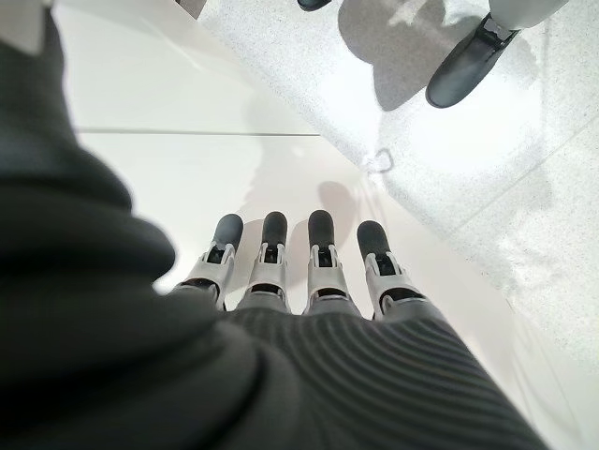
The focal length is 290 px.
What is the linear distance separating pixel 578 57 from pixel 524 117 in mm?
99

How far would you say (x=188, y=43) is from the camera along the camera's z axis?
426 millimetres

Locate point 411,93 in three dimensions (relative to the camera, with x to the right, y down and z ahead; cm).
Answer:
(23.0, -19.9, 52.1)

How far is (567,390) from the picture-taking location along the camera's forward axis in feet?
0.91

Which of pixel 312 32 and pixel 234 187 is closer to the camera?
pixel 234 187

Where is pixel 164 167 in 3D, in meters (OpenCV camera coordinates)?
(-0.064, -0.023, 0.167)

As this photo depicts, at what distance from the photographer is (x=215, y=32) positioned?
0.64m

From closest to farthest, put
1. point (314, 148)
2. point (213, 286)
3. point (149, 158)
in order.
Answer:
point (213, 286) < point (149, 158) < point (314, 148)

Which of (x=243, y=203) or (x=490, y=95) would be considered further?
(x=490, y=95)

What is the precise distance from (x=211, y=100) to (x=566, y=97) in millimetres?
519

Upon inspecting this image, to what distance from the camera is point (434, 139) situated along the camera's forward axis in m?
0.52

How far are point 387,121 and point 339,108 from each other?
0.09 m

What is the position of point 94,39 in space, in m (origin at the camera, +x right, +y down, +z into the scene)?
(-0.144, -0.131, 0.237)

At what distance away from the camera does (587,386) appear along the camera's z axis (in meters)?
0.33

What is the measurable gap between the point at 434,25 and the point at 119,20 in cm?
46.7

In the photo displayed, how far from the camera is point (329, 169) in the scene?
0.39 meters

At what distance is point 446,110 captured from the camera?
0.51 meters

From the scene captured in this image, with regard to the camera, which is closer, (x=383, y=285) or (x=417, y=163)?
(x=383, y=285)

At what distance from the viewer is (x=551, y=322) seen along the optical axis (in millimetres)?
498

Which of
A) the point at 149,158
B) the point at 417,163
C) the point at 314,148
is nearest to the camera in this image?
the point at 149,158

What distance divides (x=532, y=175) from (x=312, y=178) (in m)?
0.40

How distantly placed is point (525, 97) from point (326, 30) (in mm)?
344

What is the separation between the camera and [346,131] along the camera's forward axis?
1.868 ft
